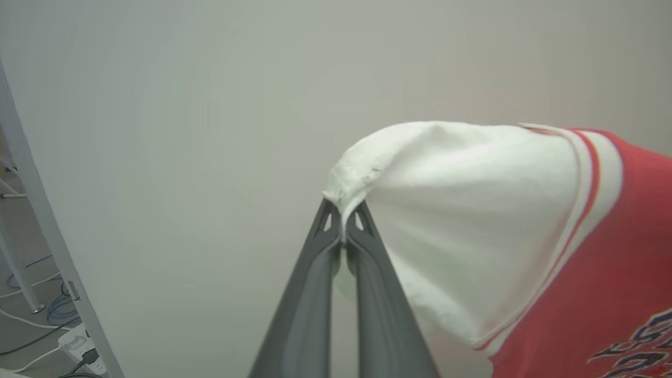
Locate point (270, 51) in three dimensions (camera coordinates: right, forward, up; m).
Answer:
(-0.064, 0.247, 0.135)

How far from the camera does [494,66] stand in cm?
24.9

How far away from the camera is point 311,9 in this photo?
0.825 feet

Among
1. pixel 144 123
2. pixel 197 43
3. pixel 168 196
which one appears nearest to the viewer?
pixel 197 43

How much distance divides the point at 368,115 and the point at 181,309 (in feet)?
1.251

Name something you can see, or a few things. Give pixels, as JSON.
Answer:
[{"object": "garment", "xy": [472, 226]}]

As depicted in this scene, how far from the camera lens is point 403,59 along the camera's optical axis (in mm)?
250

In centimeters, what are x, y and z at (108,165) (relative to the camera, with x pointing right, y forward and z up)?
(-26.7, 29.4, 2.7)

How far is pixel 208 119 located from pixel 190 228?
0.141 m

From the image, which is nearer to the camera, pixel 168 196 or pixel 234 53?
pixel 234 53

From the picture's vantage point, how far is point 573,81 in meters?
0.248

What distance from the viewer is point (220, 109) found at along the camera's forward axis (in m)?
0.264

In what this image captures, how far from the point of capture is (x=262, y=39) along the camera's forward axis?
248 millimetres

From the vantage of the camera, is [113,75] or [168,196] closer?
[113,75]

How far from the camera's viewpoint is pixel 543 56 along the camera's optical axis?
9.67 inches

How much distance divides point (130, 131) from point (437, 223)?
0.322m

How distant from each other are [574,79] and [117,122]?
476mm

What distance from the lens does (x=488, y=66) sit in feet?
0.816
